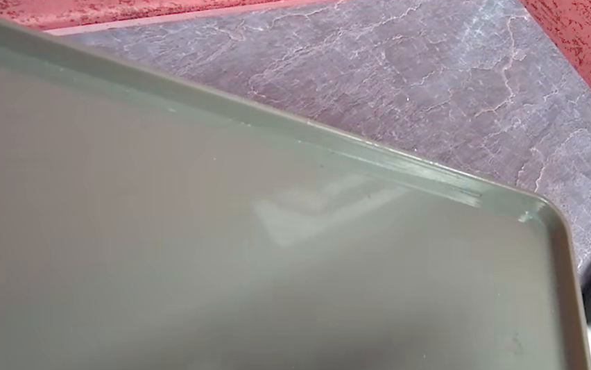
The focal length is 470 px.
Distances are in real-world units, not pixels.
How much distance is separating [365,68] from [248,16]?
0.124 metres

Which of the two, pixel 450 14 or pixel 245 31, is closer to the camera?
pixel 245 31

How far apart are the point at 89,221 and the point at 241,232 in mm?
37

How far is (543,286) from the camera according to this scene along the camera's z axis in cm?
14.0

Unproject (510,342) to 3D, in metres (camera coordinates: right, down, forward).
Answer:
(0.065, 0.045, 0.129)

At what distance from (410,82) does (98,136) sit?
40.4 cm

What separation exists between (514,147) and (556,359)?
399 millimetres

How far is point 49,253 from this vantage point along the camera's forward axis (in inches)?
4.91

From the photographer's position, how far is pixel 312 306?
126 millimetres

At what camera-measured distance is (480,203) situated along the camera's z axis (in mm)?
153

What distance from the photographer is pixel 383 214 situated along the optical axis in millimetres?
146

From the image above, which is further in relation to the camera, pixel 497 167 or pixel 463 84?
pixel 463 84

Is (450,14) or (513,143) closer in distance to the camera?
(513,143)

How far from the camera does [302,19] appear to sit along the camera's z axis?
50.6 centimetres

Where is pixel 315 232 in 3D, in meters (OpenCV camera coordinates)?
(0.007, 0.013, 0.139)

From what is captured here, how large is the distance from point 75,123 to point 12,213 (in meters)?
0.028

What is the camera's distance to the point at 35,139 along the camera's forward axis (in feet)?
0.466

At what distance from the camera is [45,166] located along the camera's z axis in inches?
5.46

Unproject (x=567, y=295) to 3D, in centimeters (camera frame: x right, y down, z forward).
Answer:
(8.9, 3.4, 13.6)

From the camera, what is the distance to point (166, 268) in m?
0.124

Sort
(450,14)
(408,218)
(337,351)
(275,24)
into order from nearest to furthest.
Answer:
(337,351) < (408,218) < (275,24) < (450,14)

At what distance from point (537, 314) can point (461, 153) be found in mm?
345

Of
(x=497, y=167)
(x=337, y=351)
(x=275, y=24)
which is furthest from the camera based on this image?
(x=275, y=24)
